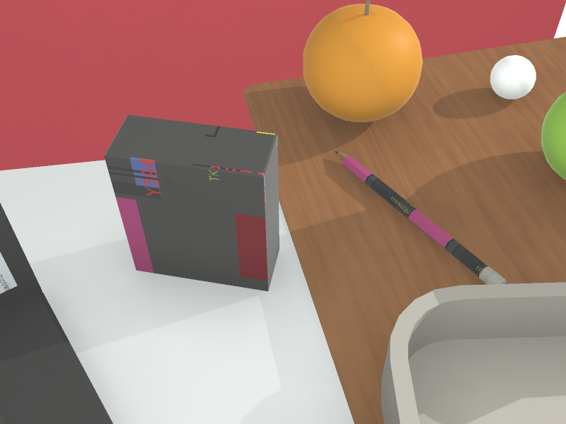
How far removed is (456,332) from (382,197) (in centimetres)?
9.8

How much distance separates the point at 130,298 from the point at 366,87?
0.177 meters

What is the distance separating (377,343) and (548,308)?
0.079 meters

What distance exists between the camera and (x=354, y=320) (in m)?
0.319

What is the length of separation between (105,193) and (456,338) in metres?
0.211

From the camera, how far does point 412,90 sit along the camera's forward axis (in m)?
0.394

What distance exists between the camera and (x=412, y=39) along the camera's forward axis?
384 millimetres

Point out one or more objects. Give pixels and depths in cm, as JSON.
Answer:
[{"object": "pencil", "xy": [422, 222], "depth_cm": 35.4}, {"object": "box", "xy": [198, 199], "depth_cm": 29.1}]

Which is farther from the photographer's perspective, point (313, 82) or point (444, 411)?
point (313, 82)

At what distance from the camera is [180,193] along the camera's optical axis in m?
0.291

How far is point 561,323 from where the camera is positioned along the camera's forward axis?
0.301 m

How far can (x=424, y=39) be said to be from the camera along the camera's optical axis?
0.774 m

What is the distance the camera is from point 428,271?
33.9cm

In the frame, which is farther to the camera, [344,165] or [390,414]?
[344,165]

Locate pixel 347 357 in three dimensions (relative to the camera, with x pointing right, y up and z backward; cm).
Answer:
(3.0, -6.8, -30.6)

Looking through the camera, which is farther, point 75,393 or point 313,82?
point 313,82

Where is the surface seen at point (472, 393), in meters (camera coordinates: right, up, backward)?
(0.084, -0.081, -0.289)

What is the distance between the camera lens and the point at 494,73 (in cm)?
42.5
